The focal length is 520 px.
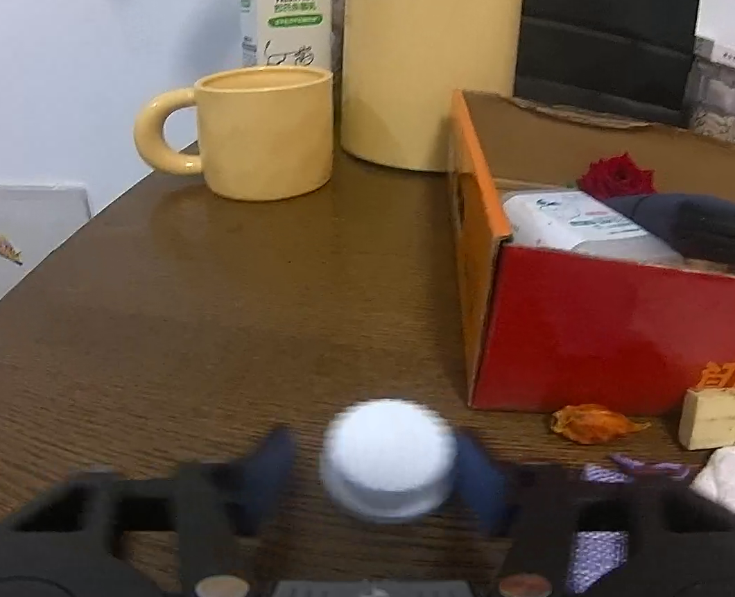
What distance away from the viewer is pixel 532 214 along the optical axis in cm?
23.4

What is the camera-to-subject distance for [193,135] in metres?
0.675

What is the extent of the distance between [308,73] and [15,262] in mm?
852

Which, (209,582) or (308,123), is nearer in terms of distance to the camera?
(209,582)

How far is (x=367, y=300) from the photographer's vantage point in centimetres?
24.6

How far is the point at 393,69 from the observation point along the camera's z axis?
346 millimetres

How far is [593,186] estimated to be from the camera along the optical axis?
0.329m

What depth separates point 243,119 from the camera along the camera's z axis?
30.3 centimetres

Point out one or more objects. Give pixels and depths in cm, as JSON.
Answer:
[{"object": "yellow thermos jug", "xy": [431, 14], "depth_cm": 31.7}, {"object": "table", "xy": [213, 292], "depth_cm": 24.9}, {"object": "white ribbed cap", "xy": [387, 458], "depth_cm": 14.5}, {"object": "yellow mug", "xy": [261, 132], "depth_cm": 30.9}]

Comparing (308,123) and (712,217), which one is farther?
(308,123)

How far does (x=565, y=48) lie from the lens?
435 millimetres

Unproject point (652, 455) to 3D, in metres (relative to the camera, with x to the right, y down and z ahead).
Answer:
(0.107, 0.058, 0.166)

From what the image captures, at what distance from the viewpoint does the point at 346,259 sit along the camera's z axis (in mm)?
277

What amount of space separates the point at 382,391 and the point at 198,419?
2.77 inches

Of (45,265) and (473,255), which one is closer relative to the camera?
(473,255)

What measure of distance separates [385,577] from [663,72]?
0.505 m

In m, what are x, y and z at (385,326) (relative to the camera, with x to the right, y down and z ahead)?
(0.008, 0.013, 0.229)

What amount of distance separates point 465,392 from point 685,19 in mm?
450
